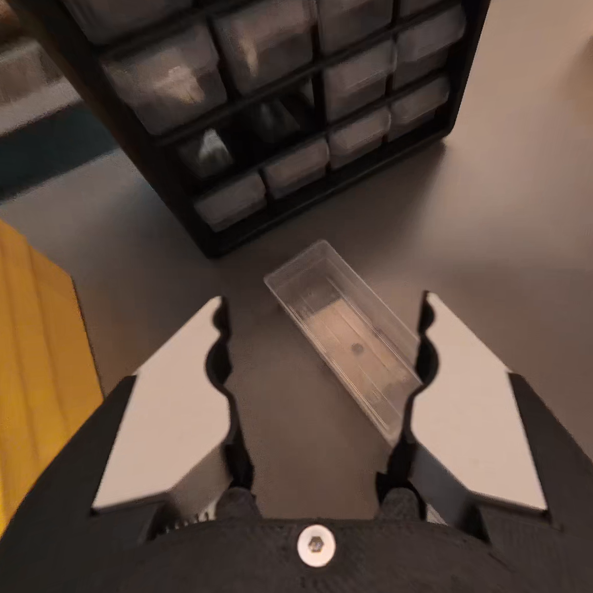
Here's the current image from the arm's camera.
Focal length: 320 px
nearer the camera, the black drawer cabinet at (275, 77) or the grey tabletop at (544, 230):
black drawer cabinet
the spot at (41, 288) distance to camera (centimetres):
26.6
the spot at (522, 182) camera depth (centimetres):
28.4
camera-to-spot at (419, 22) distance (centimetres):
22.8
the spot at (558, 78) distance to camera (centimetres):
33.4
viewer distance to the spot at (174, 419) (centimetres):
7.7
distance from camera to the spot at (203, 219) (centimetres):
26.2
